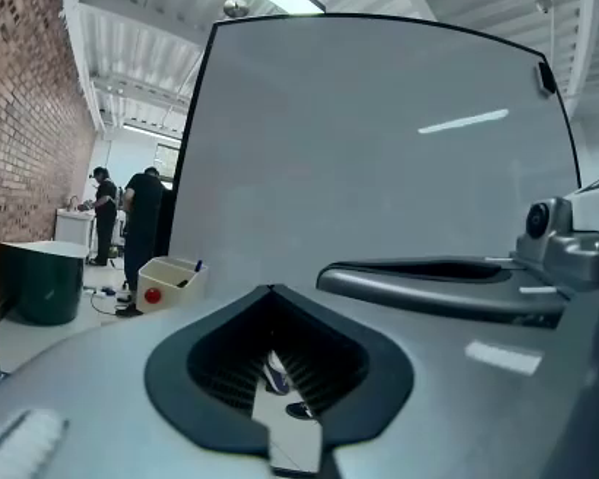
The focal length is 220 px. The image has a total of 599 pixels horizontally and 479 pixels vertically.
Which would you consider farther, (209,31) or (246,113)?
(209,31)

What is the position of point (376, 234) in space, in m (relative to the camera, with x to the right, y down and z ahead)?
(0.163, -0.007, 0.472)

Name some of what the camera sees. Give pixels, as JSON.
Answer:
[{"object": "marker", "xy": [195, 265]}]

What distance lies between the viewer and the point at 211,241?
0.490m

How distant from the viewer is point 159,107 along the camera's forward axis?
2675 mm

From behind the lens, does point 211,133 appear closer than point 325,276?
No

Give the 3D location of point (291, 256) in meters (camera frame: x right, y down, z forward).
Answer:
(-0.017, 0.036, 0.482)

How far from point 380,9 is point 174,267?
97.83 inches

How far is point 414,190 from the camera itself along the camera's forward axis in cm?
46.3

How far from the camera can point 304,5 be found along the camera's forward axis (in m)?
0.934

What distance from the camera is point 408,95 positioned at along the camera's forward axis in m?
0.447

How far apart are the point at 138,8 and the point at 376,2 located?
2.274 metres

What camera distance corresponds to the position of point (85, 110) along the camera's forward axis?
6.489 feet

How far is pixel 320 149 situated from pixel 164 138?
429.6 cm

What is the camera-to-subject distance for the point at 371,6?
1.254m

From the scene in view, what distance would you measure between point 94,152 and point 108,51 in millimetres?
2018

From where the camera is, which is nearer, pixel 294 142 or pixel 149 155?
pixel 294 142

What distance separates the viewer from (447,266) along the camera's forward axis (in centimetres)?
11.4
